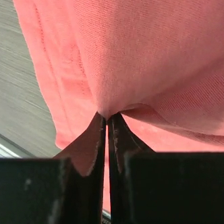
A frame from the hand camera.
1. The pink cloth near (181, 21) on the left side of the tool? Yes or no?
no
2. How far does the pink cloth near (181, 21) lie from the point of view of this shot? Roughly is fine.
Estimated at 11 cm.
